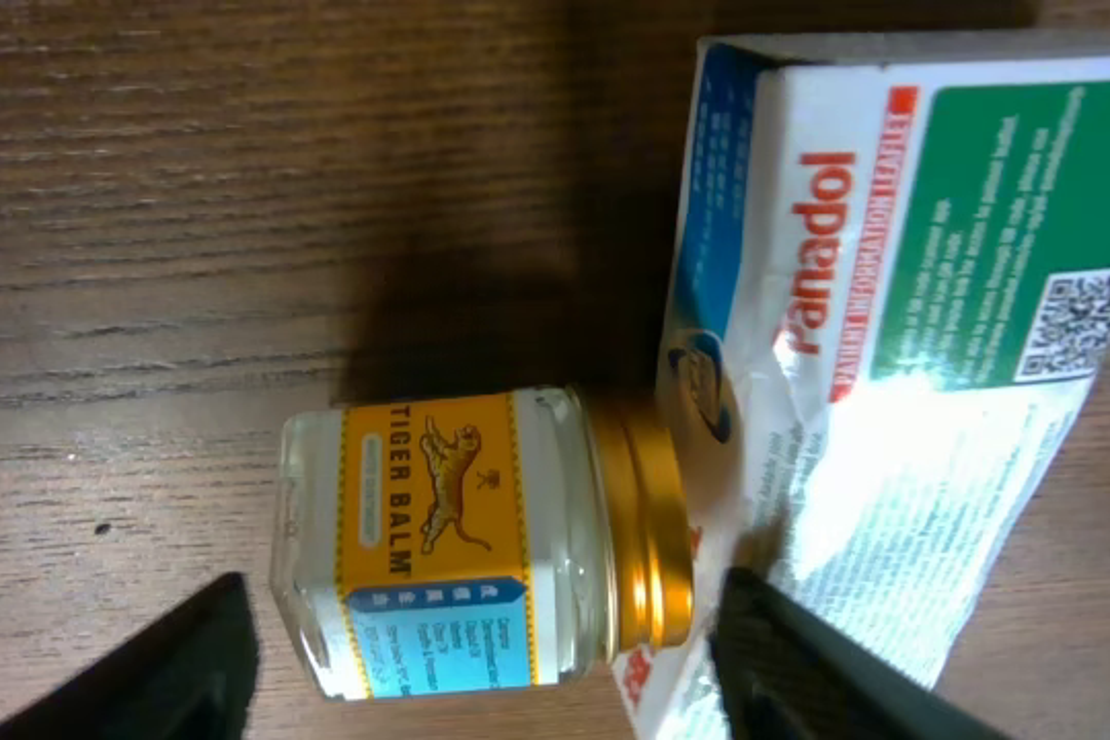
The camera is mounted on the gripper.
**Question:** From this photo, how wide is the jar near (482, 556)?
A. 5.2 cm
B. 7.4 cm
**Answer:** A. 5.2 cm

